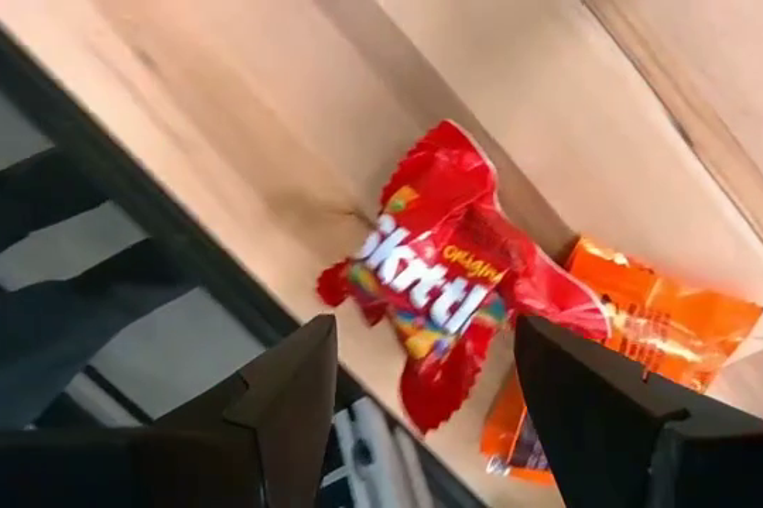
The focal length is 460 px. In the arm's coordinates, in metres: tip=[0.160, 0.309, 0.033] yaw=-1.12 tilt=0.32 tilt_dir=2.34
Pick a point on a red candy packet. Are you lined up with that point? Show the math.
Red candy packet: pixel (447, 270)
Going straight down, the gripper lands at: (437, 321)
Gap right in the image ≈ 0.000 m
Gap up in the image ≈ 0.010 m
Image right, in the arm's axes = (cos(yaw), sin(yaw)) = (cos(-1.12), sin(-1.12)) = (0.436, -0.900)
Image up, in the arm's axes = (-sin(yaw), cos(yaw)) = (0.900, 0.436)
Move = gap right · image right + gap up · image up = 0.000 · (0.436, -0.900) + 0.010 · (0.900, 0.436) = (0.009, 0.004) m
Target = tip + move = (0.160, 0.309) + (0.009, 0.004) = (0.169, 0.313) m
Distance to move = √(0.009² + 0.004²) = 0.010 m
Lined up (within 0.02 m)? 0.010 < 0.02, so yes
